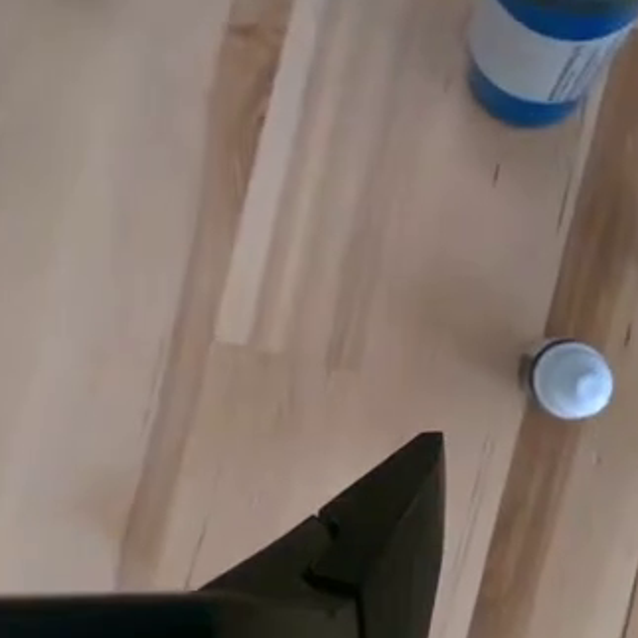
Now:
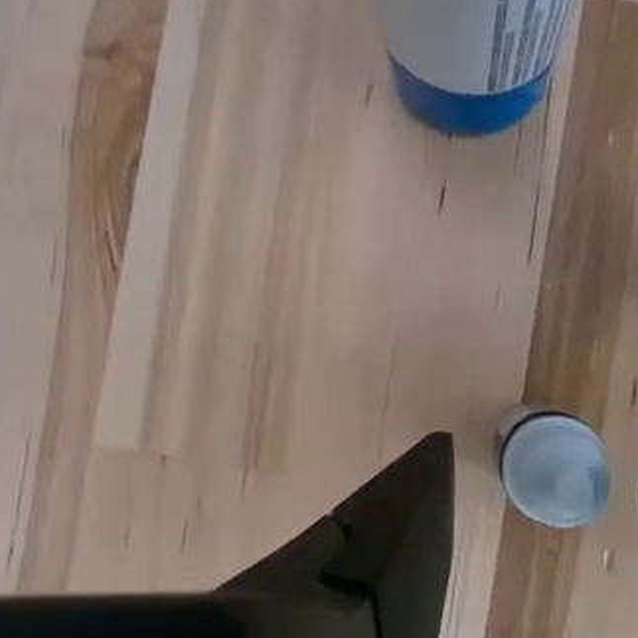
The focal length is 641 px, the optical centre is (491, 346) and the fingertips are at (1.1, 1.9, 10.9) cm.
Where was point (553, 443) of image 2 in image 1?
[574, 357]
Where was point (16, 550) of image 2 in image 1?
[150, 413]
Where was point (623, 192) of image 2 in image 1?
[633, 184]
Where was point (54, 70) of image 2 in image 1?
[201, 41]
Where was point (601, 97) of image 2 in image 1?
[625, 109]
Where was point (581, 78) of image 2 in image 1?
[610, 93]
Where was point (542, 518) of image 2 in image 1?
[557, 411]
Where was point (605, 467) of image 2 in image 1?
[609, 377]
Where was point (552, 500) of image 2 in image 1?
[567, 397]
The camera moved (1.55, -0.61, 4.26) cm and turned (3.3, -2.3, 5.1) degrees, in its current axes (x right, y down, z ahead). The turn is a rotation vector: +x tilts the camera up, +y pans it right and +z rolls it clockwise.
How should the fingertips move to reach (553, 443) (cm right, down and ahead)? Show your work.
In image 1: (574, 357)
Lens distortion: small
Without the rotation = (574, 357) rotated by (-3.3, 2.3, -5.1) degrees = (603, 385)
Disparity in y = 385 - 443 = -58 px
Pixels from centre = 385 - 346 = 39 px
Depth = (focal length × move down - pixels from centre × move ahead) / disparity = (641 × (-0.61) - 39 × 4.26) / (-58) = (-391.01 - 166.14) / (-58) = -557.15 / (-58) = 9.6 cm
Right of the camera = (x - centre x) × depth / focal length = (553 - 491) × 9.6 / 641 = 0.9 cm
Down from the camera = (y - centre y) × depth / focal length = (443 - 346) × 9.6 / 641 = 1.5 cm
From the fingertips = (right, down, depth) - fingertips = (0.9, 1.5, 9.6) - (1.1, 1.9, 10.9) = (-0.2, -0.4, -1.3) cm
Between the fingers? yes
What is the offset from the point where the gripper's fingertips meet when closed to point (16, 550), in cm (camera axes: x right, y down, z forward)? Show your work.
In image 1: (150, 413)
Lens distortion: small
Without the rotation = (150, 413) rotated by (-3.3, 2.3, -5.1) degrees = (188, 478)
Disparity in x = 188 - 16 = 172 px
Pixels from centre = 188 - 491 = -303 px
Depth = (focal length × move right - pixels from centre × move ahead) / disparity = (641 × 1.55 - (-303) × 4.26) / 172 = (993.55 - (-1290.78)) / 172 = 2284.33 / 172 = 13.3 cm
Right of the camera ≈ -10.0 cm
Down from the camera ≈ 4.3 cm
From the fingertips = (right, down, depth) - fingertips = (-10.0, 4.3, 13.3) - (1.1, 1.9, 10.9) = (-11.1, 2.4, 2.4) cm
Between the fingers? no
